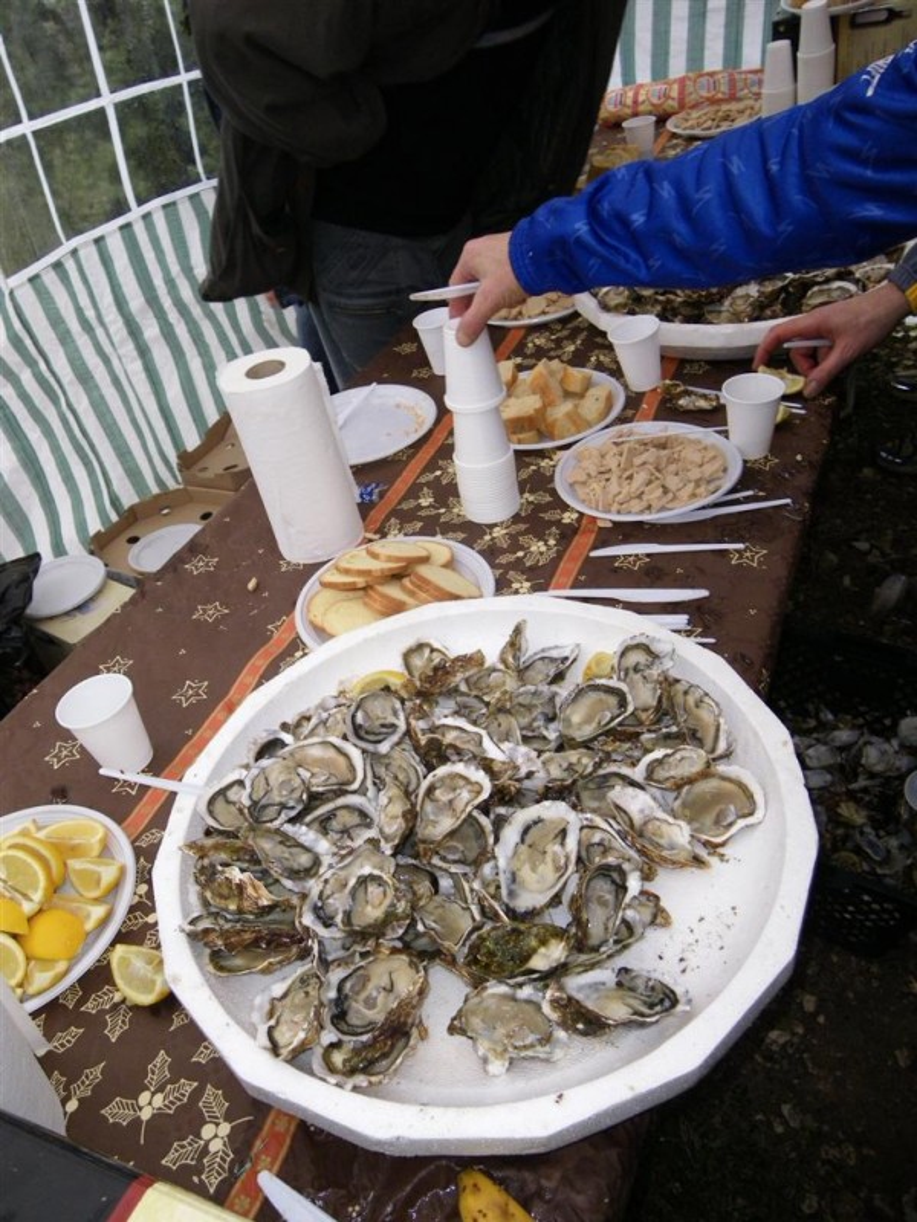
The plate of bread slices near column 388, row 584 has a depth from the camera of 114.2 centimetres.
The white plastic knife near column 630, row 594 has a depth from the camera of 112.5 centimetres.
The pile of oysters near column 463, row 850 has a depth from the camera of 86.1 centimetres.
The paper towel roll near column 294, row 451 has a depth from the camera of 116.6 centimetres.
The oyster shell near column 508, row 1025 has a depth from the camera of 76.9 centimetres.
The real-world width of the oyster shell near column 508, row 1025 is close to 6.5 centimetres.
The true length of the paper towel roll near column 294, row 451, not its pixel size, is 23.2 centimetres.
